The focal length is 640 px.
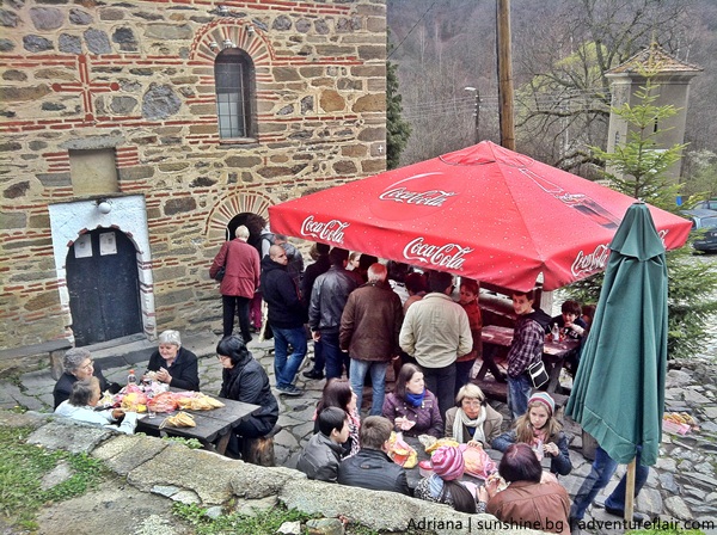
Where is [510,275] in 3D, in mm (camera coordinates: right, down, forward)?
(1222, 62, 5129)

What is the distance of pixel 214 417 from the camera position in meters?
5.21

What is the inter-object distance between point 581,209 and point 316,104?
204 inches

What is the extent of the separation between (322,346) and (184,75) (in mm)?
4325

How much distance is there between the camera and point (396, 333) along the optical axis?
640cm

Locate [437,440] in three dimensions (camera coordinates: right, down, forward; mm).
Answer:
(628, 1364, 5051)

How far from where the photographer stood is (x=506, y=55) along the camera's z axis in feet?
31.0

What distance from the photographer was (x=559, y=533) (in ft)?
12.4

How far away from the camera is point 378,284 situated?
6359 mm

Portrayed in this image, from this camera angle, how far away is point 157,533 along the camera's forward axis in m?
3.31

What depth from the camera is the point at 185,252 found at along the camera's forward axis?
9406 millimetres

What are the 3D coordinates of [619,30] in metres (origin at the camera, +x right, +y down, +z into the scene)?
(11.34, -10.30, 27.77)

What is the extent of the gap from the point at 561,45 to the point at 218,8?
90.8 ft

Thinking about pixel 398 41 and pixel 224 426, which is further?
pixel 398 41

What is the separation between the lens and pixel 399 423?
5.27 m

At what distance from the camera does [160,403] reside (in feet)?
17.7

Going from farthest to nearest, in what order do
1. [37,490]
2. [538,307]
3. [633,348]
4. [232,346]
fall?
[538,307] → [232,346] → [633,348] → [37,490]

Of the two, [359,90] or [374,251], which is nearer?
[374,251]

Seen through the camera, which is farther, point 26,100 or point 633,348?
point 26,100

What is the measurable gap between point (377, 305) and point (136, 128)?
4.53 metres

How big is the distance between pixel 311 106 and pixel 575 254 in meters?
5.86

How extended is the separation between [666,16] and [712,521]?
28721 mm

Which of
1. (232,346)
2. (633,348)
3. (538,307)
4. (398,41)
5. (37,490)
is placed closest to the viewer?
(37,490)
